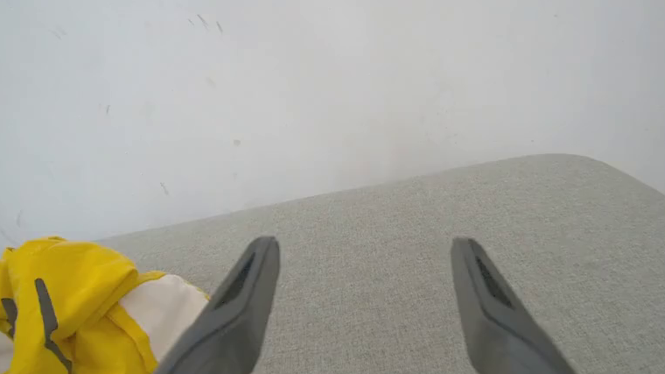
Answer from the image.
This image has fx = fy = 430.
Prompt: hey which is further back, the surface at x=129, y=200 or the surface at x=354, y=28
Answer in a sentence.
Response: From the camera's viewpoint, the farther of the surface at x=129, y=200 and the surface at x=354, y=28 is the surface at x=129, y=200.

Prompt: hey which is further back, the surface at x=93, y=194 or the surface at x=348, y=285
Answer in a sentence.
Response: From the camera's viewpoint, the farther of the surface at x=93, y=194 and the surface at x=348, y=285 is the surface at x=93, y=194.

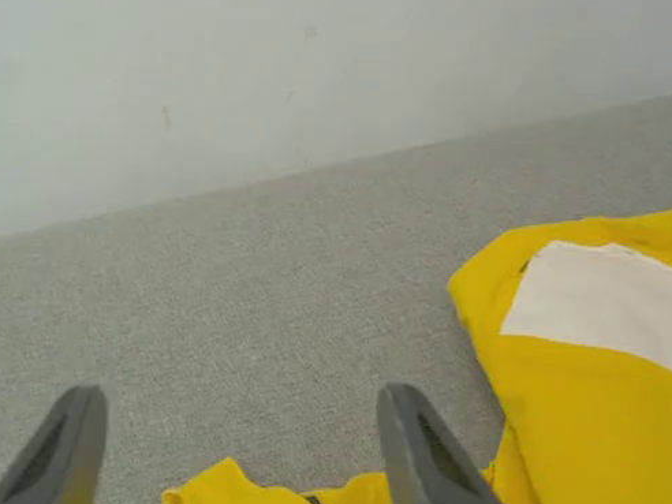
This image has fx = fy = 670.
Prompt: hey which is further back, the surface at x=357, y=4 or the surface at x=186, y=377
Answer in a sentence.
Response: From the camera's viewpoint, the farther of the surface at x=357, y=4 and the surface at x=186, y=377 is the surface at x=357, y=4.

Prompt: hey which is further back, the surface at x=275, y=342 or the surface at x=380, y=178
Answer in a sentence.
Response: From the camera's viewpoint, the farther of the surface at x=275, y=342 and the surface at x=380, y=178 is the surface at x=380, y=178.

